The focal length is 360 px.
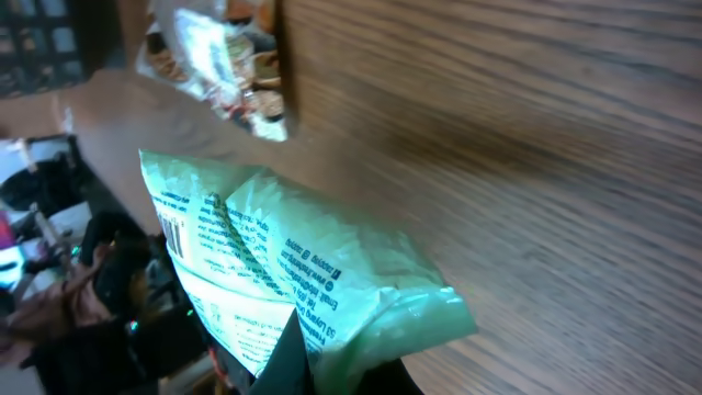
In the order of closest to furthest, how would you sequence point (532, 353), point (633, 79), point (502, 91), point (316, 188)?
point (633, 79)
point (502, 91)
point (532, 353)
point (316, 188)

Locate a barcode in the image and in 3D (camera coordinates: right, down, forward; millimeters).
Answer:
[173,233], at (-58, 12, 118)

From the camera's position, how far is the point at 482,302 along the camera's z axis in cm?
16.7

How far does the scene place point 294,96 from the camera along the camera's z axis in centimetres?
21.2

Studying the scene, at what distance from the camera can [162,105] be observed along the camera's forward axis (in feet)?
1.175

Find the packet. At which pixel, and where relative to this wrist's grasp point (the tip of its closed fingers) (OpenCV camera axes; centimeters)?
(296, 273), offset (-1.2, -1.7, -1.3)

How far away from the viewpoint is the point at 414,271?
0.253 feet

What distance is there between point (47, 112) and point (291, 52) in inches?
29.60

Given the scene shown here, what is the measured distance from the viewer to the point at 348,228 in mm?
85

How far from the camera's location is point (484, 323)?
0.170m

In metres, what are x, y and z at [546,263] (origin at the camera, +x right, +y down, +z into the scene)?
(0.079, 0.027, 0.140)

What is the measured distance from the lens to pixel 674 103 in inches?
3.95

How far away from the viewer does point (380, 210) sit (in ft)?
0.635

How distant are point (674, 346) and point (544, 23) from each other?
0.117 metres

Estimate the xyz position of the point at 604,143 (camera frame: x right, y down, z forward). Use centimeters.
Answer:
(8.3, -1.7, 11.5)

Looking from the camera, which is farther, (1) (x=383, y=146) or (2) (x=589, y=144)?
(1) (x=383, y=146)

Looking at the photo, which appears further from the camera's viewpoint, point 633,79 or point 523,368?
point 523,368

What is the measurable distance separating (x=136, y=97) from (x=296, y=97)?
0.290 metres

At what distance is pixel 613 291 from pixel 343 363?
11.2 cm
